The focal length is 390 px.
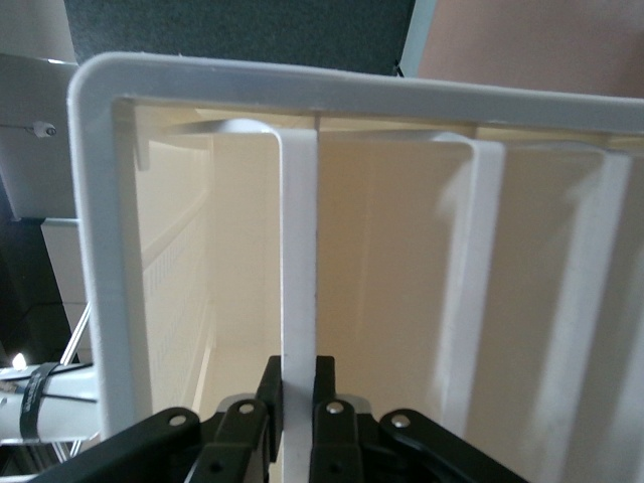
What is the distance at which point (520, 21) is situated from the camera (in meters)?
0.359

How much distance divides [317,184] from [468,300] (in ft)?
0.252

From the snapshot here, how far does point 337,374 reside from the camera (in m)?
0.180

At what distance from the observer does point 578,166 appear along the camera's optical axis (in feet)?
0.535

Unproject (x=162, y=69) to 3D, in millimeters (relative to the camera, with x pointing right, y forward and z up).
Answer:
(-49, 116, 53)

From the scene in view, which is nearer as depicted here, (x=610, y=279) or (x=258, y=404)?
(x=258, y=404)

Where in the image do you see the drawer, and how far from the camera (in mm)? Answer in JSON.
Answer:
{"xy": [300, 252], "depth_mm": 129}

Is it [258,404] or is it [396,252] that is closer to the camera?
[258,404]

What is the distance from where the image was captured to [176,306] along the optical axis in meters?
0.216

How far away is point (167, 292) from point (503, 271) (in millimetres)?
158

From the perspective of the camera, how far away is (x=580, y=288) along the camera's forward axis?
17.6 cm

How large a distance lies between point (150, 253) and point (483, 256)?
13.4 cm

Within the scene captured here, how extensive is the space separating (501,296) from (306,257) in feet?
0.316

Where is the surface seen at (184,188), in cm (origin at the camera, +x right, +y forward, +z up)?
(-8.3, 23.0, 3.4)

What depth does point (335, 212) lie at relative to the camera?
15.9cm

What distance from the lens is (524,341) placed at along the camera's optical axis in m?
0.182

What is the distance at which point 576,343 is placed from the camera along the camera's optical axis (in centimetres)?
18.1
